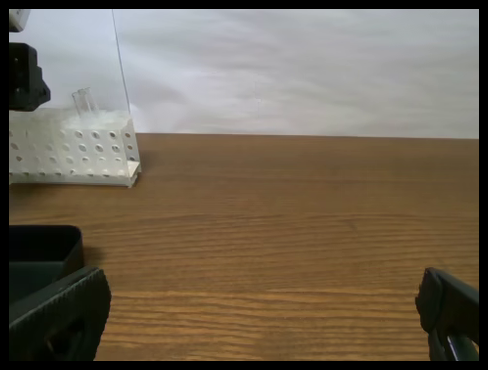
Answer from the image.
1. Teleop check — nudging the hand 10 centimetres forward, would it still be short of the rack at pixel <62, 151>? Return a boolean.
true
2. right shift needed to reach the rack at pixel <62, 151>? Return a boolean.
false
